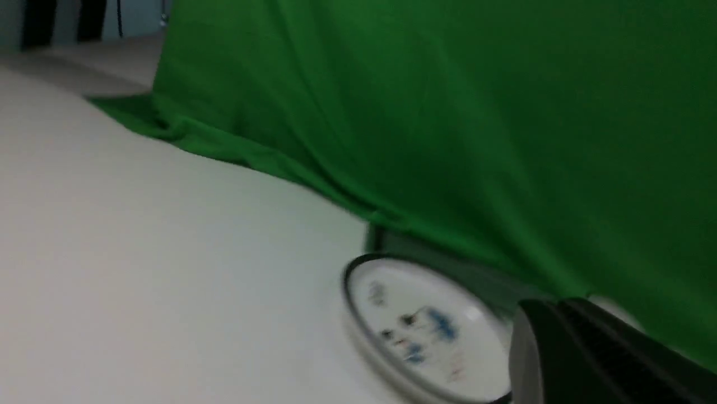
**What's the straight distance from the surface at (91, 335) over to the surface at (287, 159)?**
36.9cm

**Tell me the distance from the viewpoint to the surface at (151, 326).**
33.0cm

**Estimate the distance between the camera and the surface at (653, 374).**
8.8cm

